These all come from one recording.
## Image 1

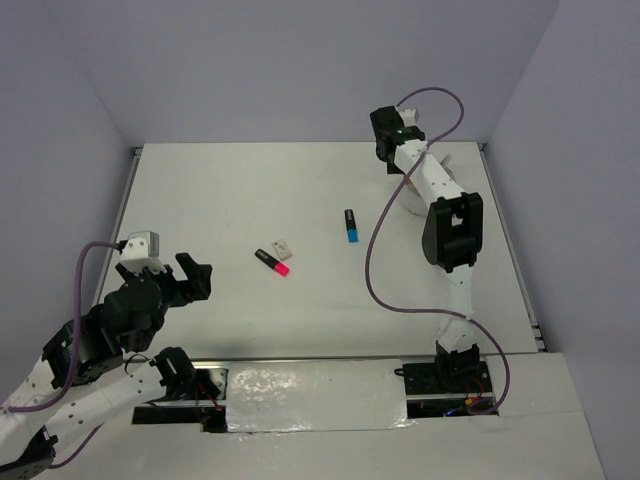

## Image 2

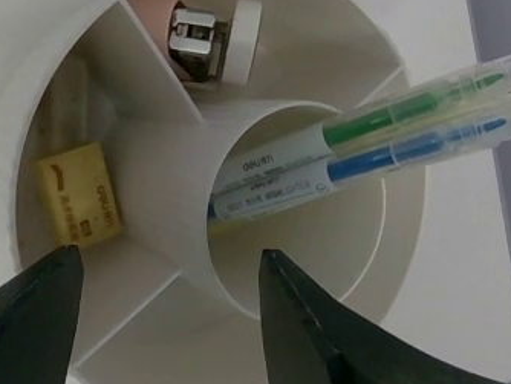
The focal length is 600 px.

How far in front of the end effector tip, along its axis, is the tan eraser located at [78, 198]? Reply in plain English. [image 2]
Approximately 4.1 centimeters.
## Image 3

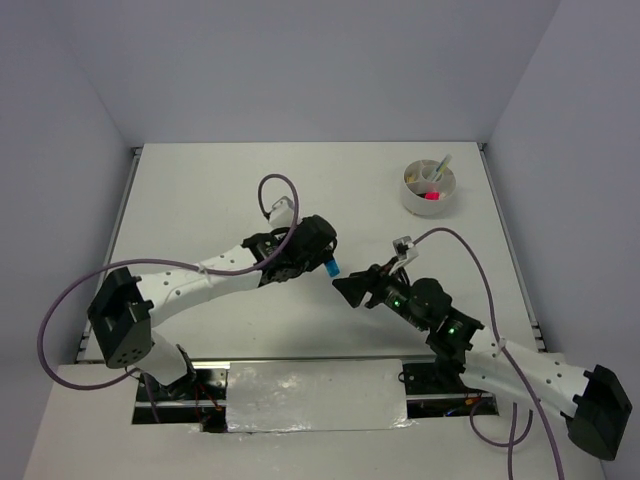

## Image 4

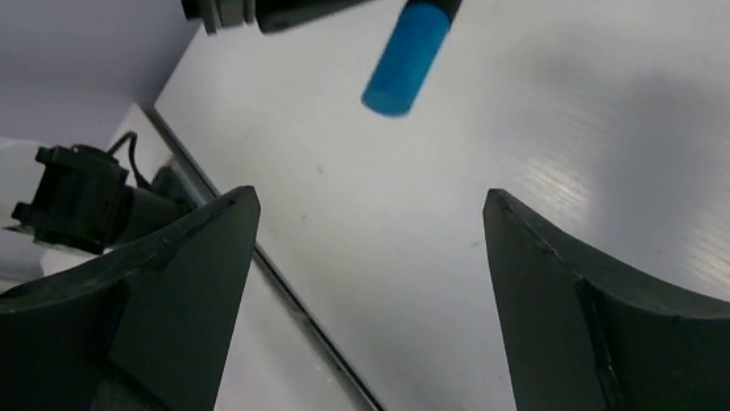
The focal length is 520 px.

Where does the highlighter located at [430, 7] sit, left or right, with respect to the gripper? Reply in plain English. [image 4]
The answer is right.
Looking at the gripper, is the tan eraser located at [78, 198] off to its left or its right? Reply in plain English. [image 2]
Left, judging by the image.
